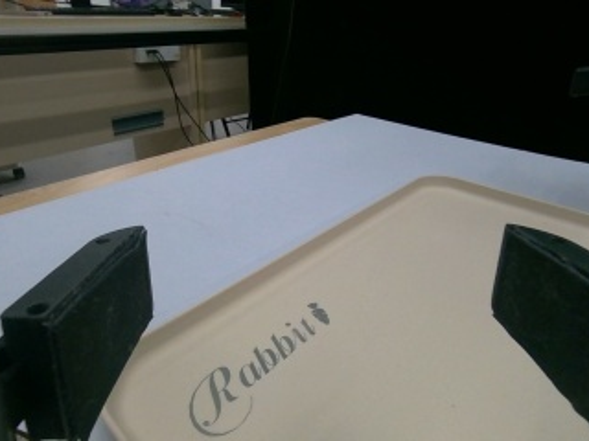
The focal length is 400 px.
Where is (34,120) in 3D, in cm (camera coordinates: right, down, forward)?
(-80.5, -31.0, 119.4)

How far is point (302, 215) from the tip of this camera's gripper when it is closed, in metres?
0.244

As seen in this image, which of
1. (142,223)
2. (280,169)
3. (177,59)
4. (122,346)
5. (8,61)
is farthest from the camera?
(177,59)

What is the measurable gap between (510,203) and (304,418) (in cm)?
30.8

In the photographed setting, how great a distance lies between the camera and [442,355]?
0.714ft

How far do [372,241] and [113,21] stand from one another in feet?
3.855

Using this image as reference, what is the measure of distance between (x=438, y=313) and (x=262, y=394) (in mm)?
122

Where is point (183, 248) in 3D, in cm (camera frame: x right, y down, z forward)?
(-8.5, 2.2, 30.1)

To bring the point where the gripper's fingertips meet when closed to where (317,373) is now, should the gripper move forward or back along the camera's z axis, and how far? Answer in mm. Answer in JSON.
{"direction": "forward", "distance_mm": 88}

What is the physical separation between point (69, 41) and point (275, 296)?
3.166 ft

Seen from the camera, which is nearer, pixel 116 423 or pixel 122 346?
pixel 122 346

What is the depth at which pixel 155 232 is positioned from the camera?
12.63 inches

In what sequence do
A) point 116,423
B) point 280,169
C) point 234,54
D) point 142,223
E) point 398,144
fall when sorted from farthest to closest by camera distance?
point 234,54
point 398,144
point 280,169
point 142,223
point 116,423

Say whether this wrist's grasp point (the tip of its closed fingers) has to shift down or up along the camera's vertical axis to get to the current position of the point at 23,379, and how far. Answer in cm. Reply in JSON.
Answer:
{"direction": "down", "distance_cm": 1.7}

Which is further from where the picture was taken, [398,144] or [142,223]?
[398,144]

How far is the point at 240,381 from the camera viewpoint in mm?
194

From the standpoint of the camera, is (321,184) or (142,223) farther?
(321,184)

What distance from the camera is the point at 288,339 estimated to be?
0.222m

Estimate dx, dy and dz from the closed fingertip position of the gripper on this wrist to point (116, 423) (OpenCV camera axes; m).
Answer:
(-0.079, 0.077, 0.049)

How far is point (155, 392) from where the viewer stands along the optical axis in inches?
7.31

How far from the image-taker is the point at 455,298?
10.30 inches

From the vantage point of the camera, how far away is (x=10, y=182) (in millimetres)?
1762

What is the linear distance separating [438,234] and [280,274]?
0.147 meters

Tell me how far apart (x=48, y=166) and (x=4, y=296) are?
6.730 feet

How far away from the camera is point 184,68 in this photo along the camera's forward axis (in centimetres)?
149.5

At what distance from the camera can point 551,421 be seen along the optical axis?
0.184 m

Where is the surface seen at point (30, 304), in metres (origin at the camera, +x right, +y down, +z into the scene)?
(-0.041, 0.013, 0.061)
